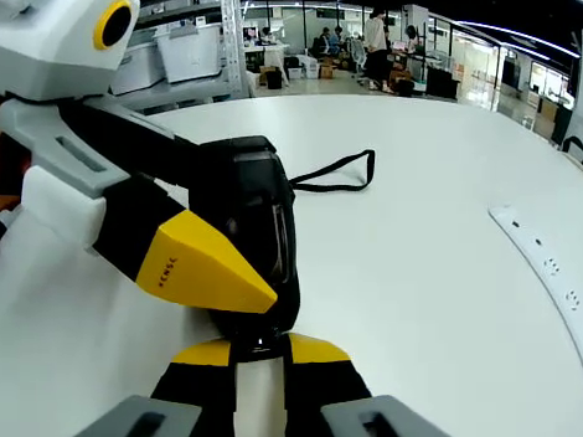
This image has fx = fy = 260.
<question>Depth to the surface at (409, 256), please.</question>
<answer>17.5 centimeters</answer>
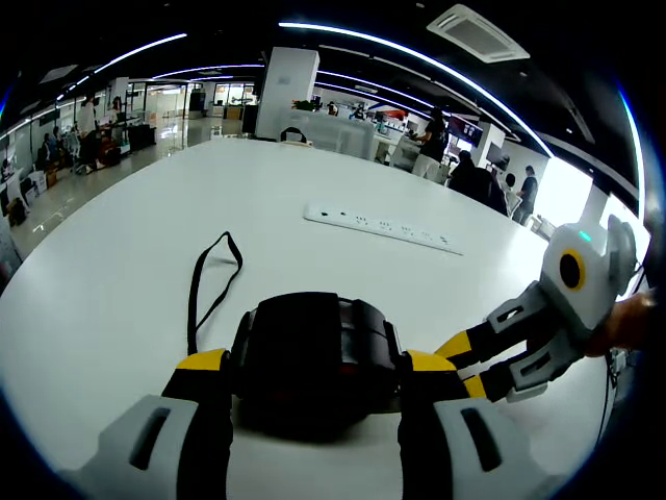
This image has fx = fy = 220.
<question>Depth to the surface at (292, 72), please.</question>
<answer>375.0 centimeters</answer>
